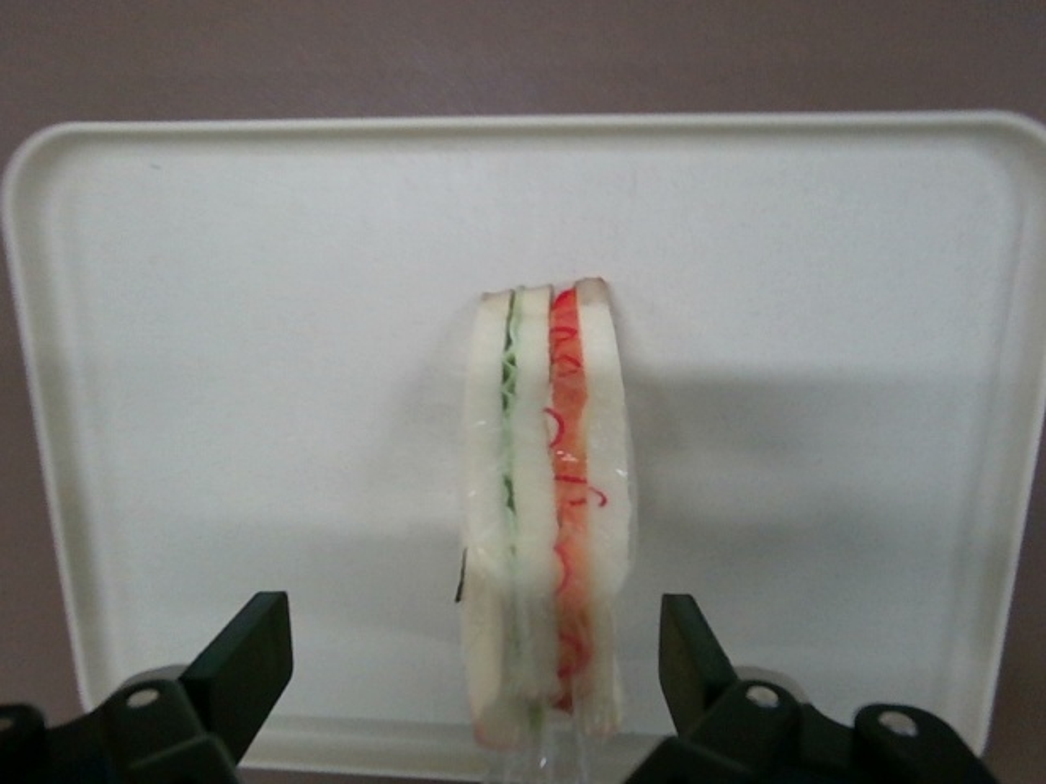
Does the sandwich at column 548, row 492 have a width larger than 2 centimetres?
Yes.

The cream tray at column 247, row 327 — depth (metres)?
~0.244 metres.

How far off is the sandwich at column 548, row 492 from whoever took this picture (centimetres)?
~17.7 centimetres.

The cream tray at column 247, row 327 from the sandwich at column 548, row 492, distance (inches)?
~5.6 inches.

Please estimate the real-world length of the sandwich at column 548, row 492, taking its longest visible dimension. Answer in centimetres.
~14.3 centimetres.

